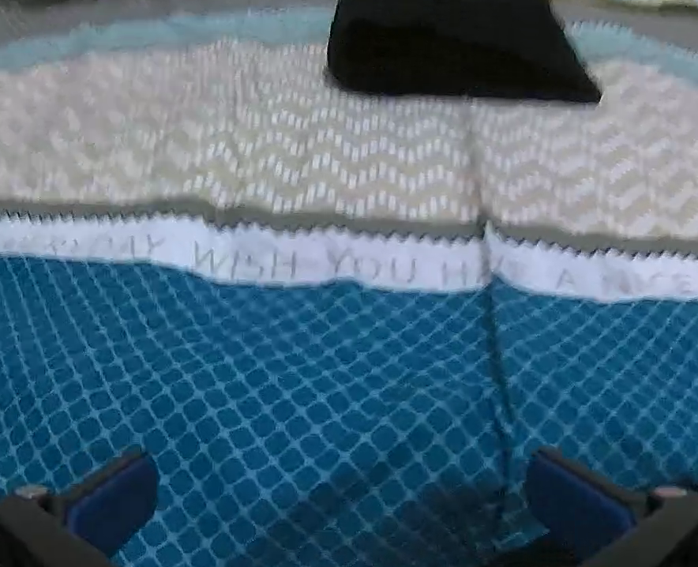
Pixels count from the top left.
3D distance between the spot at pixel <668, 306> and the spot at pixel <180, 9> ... 0.595 meters
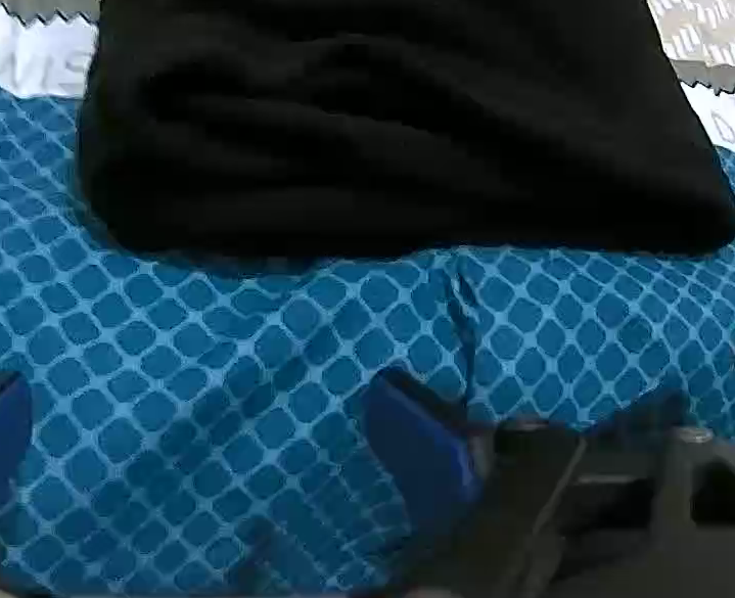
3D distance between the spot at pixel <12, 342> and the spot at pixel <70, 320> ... 0.017 meters
